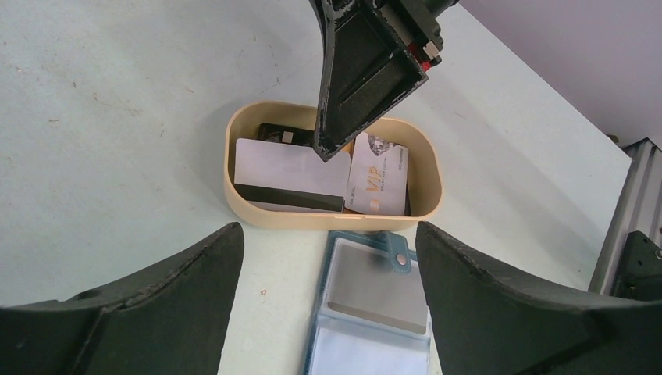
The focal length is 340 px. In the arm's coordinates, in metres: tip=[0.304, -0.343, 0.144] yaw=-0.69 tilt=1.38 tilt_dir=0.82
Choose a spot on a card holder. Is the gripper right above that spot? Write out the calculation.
Card holder: at (368, 339)
Spot straight below the gripper: (277, 287)
Offset right in the picture ≈ 0.074 m
Offset up in the picture ≈ -0.036 m
Picture right, in the arm's axes = (cos(yaw), sin(yaw)) = (cos(-0.69), sin(-0.69)) = (0.771, -0.637)
Picture up, in the arm's axes = (-sin(yaw), cos(yaw)) = (0.637, 0.771)
Move = offset right * picture right + offset up * picture up = 0.074 * (0.771, -0.637) + (-0.036) * (0.637, 0.771) = (0.034, -0.075) m
Target = tip + move = (0.304, -0.343) + (0.034, -0.075) = (0.338, -0.418) m
Distance to move = sqrt(0.034^2 + (-0.075)^2) = 0.082 m
Lined up (within 0.02 m)? 0.082 >= 0.02, so no
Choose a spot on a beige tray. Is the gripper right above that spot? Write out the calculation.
Beige tray: at (293, 115)
Spot straight below the gripper: (277, 287)
Offset right in the picture ≈ -0.004 m
Offset up in the picture ≈ 0.141 m
Picture right, in the arm's axes = (cos(yaw), sin(yaw)) = (cos(-0.69), sin(-0.69)) = (0.771, -0.637)
Picture up, in the arm's axes = (-sin(yaw), cos(yaw)) = (0.637, 0.771)
Move = offset right * picture right + offset up * picture up = -0.004 * (0.771, -0.637) + 0.141 * (0.637, 0.771) = (0.087, 0.111) m
Target = tip + move = (0.304, -0.343) + (0.087, 0.111) = (0.391, -0.232) m
Distance to move = sqrt(0.087^2 + 0.111^2) = 0.141 m
Lined up (within 0.02 m)? 0.141 >= 0.02, so no
